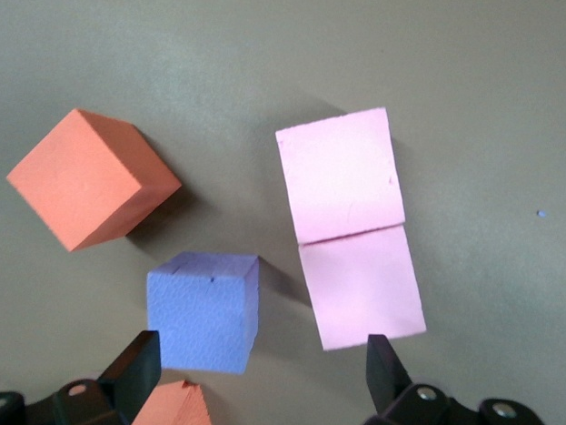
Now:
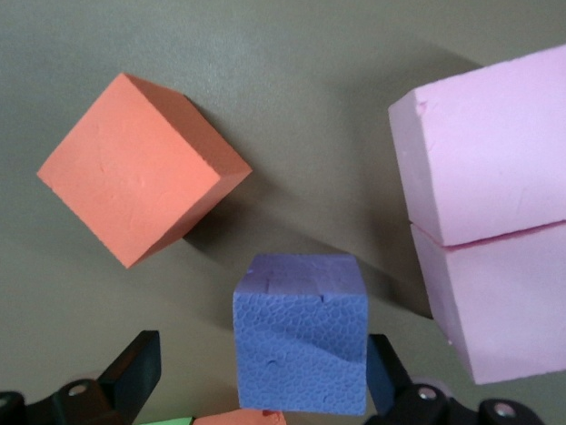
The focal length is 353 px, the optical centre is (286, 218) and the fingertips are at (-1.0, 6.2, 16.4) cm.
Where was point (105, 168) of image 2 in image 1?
[58, 176]
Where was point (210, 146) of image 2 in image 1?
[141, 164]
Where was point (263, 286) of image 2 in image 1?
[173, 270]
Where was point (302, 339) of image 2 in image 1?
[197, 311]
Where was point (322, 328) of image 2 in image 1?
[212, 303]
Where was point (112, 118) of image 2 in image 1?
[65, 140]
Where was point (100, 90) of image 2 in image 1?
[59, 119]
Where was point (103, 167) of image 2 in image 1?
[56, 175]
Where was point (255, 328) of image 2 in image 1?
[162, 301]
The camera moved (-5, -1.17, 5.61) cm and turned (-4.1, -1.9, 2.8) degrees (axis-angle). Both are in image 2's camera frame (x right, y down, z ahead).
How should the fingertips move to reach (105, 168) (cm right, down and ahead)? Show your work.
In image 1: (58, 176)
Lens distortion: small
Corrected for the turn = (58, 176) rotated by (4.1, 1.9, -2.8) degrees = (70, 162)
Shift in x = 70 - 105 = -35 px
Pixels from centre = 70 - 286 = -216 px
Depth = (focal length · move right - pixels from centre · move ahead) / shift = (353 · (-5) - (-216) · 5.61) / (-35) = (-1765 - (-1211.76)) / (-35) = -553.24 / (-35) = 15.8 cm
Right of the camera = (x - centre x) · depth / focal length = (105 - 286) · 15.8 / 353 = -8.1 cm
Down from the camera = (y - centre y) · depth / focal length = (168 - 218) · 15.8 / 353 = -2.2 cm
From the fingertips = (right, down, depth) - fingertips = (-8.1, -2.2, 15.8) - (-1.0, 6.2, 16.4) = (-7.1, -8.4, -0.6) cm
Between the fingers? no
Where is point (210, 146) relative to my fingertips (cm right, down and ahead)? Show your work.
In image 1: (141, 164)
Lens distortion: small
Corrected for the turn = (141, 164) rotated by (4.1, 1.9, -2.8) degrees = (150, 146)
Shift in x = 150 - 210 = -60 px
Pixels from centre = 150 - 286 = -136 px
Depth = (focal length · move right - pixels from centre · move ahead) / shift = (353 · (-5) - (-136) · 5.61) / (-60) = (-1765 - (-762.96)) / (-60) = -1002.04 / (-60) = 16.7 cm
Right of the camera = (x - centre x) · depth / focal length = (210 - 286) · 16.7 / 353 = -3.6 cm
Down from the camera = (y - centre y) · depth / focal length = (146 - 218) · 16.7 / 353 = -3.4 cm
From the fingertips = (right, down, depth) - fingertips = (-3.6, -3.4, 16.7) - (-1.0, 6.2, 16.4) = (-2.6, -9.6, 0.3) cm
Between the fingers? no
